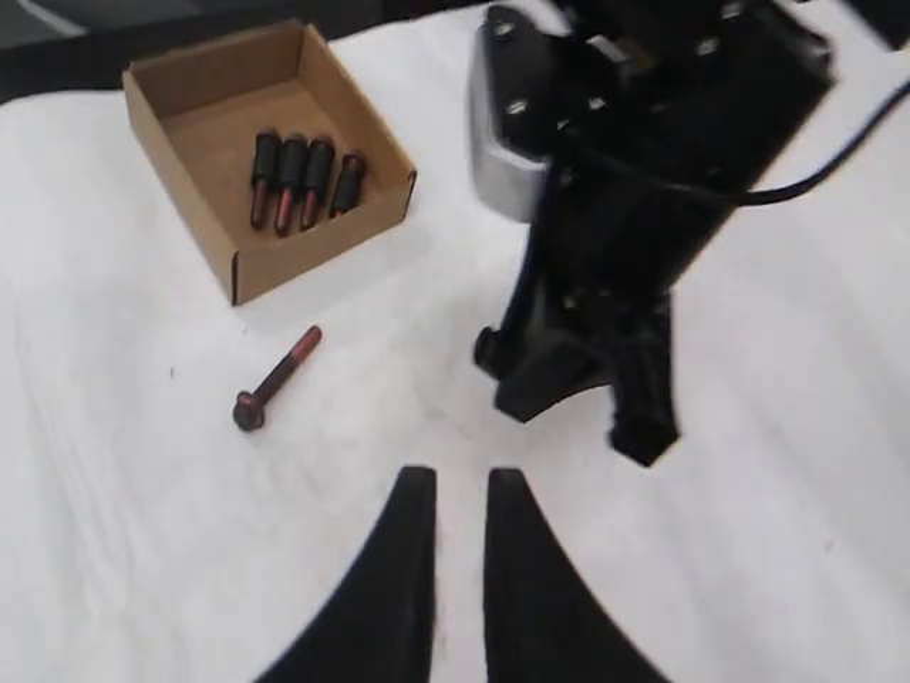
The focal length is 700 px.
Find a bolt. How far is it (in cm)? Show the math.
Pixel: (250, 404)
Endpoints: (239, 426), (296, 343)
Size in the image = sqrt((296 - 239)**2 + (426 - 343)**2) = 101 px
Physical size ~ 5.5 cm
Depth = focal length * physical size / size in the image = 700 * 5.5 / 101 = 38.1 cm
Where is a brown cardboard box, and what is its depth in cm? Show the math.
Pixel: (201, 100)
Endpoints: (171, 195), (359, 91)
Size in the image = sqrt((359 - 171)**2 + (195 - 91)**2) = 215 px
Physical size ~ 14.4 cm
Depth = focal length * physical size / size in the image = 700 * 14.4 / 215 = 46.9 cm
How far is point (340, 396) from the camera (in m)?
0.386
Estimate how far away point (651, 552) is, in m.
0.380
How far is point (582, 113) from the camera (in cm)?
25.5
